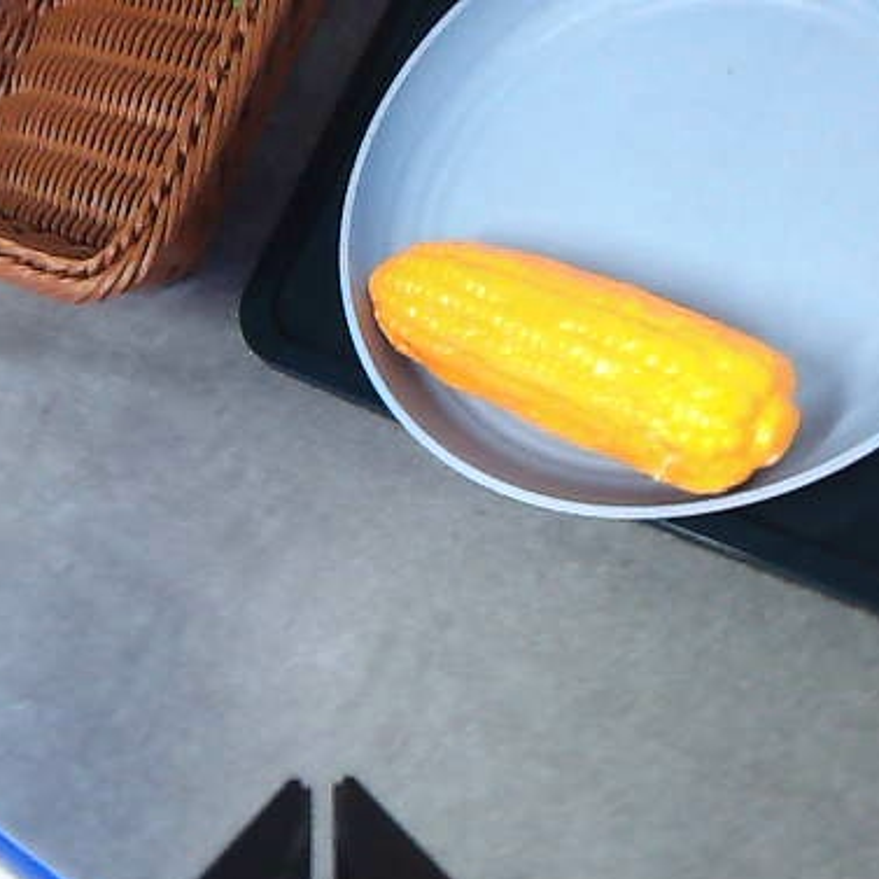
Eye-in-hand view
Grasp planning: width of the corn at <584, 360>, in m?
0.045m
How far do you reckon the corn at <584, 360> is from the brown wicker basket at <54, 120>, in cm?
27.7cm
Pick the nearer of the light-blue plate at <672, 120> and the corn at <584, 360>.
the corn
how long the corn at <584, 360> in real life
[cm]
13.2cm
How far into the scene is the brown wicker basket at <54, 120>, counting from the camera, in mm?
447mm
